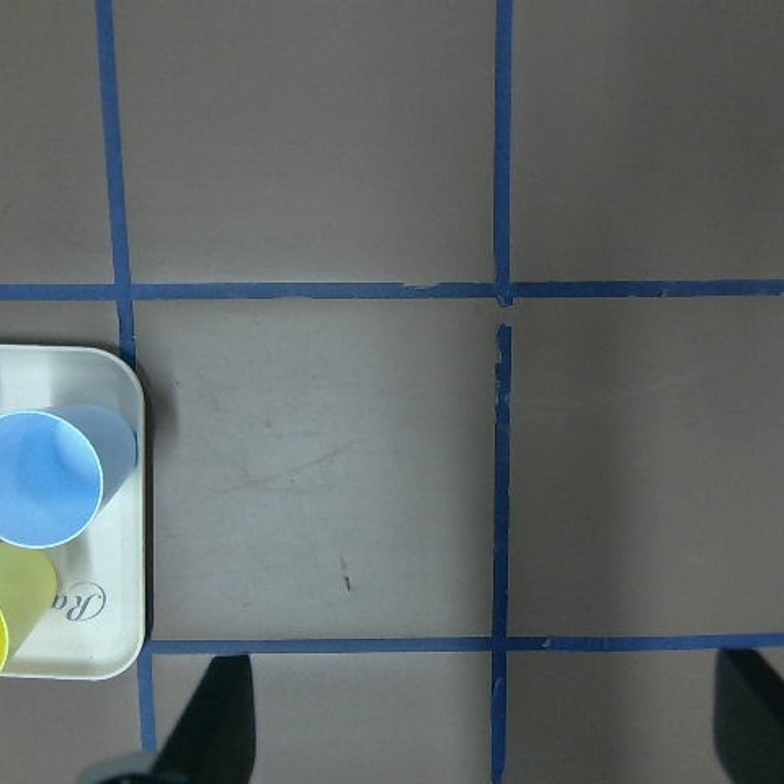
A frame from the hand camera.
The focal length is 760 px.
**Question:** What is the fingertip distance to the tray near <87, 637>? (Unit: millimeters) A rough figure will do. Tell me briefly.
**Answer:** That's about 432 mm.

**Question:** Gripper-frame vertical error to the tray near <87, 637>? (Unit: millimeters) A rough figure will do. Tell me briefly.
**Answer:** Shift 143 mm down.

